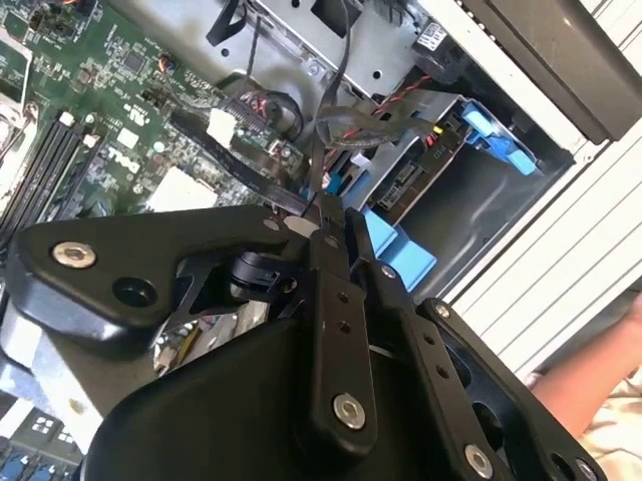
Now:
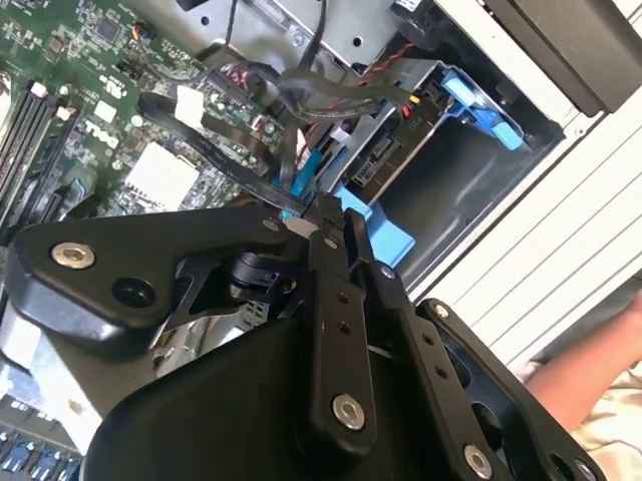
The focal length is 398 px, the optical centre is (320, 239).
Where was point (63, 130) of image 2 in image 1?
[88, 157]
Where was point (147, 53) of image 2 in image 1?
[171, 83]
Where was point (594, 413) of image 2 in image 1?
[595, 422]
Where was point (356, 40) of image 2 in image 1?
[376, 73]
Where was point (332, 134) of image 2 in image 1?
[352, 159]
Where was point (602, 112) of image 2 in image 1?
[607, 140]
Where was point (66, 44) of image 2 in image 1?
[93, 75]
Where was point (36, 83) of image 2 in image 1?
[65, 113]
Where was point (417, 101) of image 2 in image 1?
[440, 132]
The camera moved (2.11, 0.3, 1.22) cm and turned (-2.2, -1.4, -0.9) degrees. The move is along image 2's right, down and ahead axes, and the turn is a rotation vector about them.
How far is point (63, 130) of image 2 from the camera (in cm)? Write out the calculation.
In image 1: (88, 157)
Lens distortion: small
Without the rotation = (88, 157) rotated by (2.2, 1.4, 0.9) degrees = (100, 139)
Disparity in x = 100 − 63 = 37 px
Pixels from centre = 100 − 320 = -220 px
Depth = (focal length × move right − pixels from centre × move ahead) / disparity = (398 × 2.11 − (-220) × 1.22) / 37 = (839.78 − (-268.4)) / 37 = 1108.18 / 37 = 30.0 cm
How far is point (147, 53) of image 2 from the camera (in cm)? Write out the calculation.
In image 1: (171, 83)
Lens distortion: small
Without the rotation = (171, 83) rotated by (2.2, 1.4, 0.9) degrees = (182, 64)
Disparity in x = 182 − 147 = 35 px
Pixels from centre = 182 − 320 = -138 px
Depth = (focal length × move right − pixels from centre × move ahead) / disparity = (398 × 2.11 − (-138) × 1.22) / 35 = (839.78 − (-168.36)) / 35 = 1008.14 / 35 = 28.8 cm
